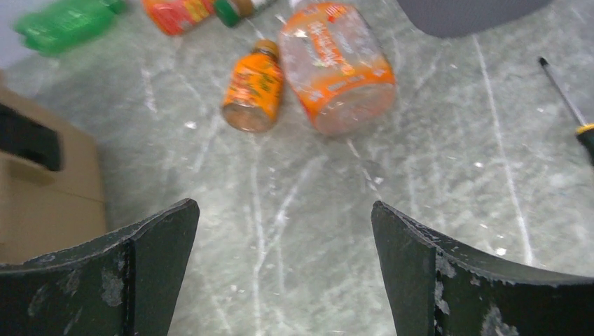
The arm's lateral step to align the jaws with the bottle at (341, 80) is 5 cm right.
The remaining forward travel before the fingers are even with the bottle at (341, 80) is 19 cm.
The forward distance from the fingertips along the gripper's pointing direction to the black-and-yellow screwdriver is 15 cm.
Seen from the wrist camera, the black-and-yellow screwdriver is offset from the fingertips by 31 cm right.
